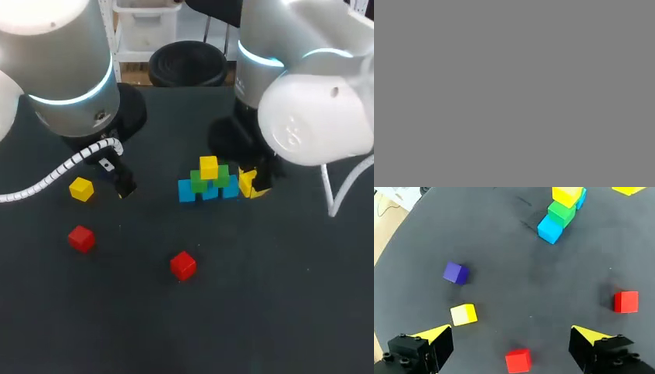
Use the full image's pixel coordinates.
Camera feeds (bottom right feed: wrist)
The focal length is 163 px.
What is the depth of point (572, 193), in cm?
17.6
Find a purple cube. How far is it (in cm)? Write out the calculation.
Position in the image: (455, 273)
Endpoints: (453, 283), (460, 264)
Size in pixels = sqrt((460 - 453)^2 + (283 - 264)^2) = 20 px
Actual size: about 3.4 cm
Depth = focal length * actual size / size in pixels = 163 * 3.4 / 20 = 27.7 cm
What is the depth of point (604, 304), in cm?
21.8
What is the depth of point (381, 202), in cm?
184.9
